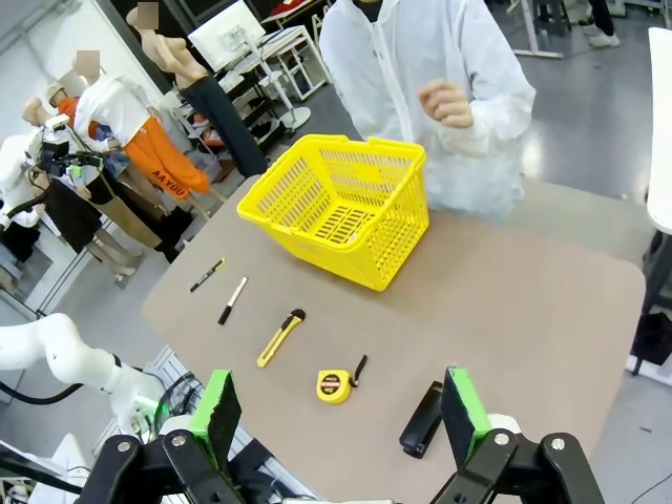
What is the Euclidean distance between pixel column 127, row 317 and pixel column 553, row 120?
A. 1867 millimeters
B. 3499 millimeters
B. 3499 millimeters
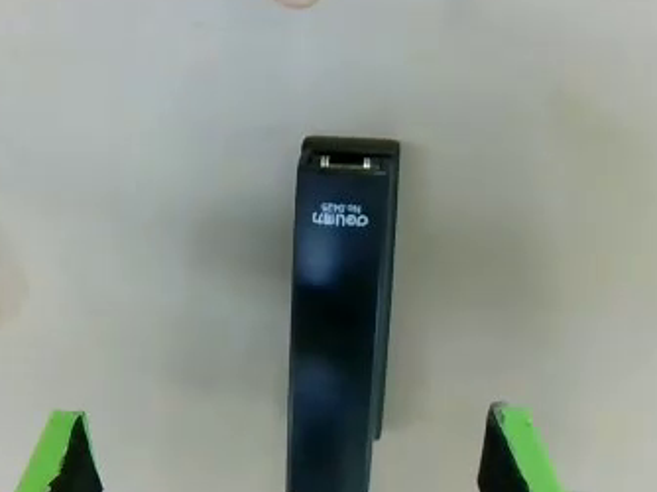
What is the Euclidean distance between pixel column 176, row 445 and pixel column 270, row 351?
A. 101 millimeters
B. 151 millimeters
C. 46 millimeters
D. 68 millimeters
D. 68 millimeters
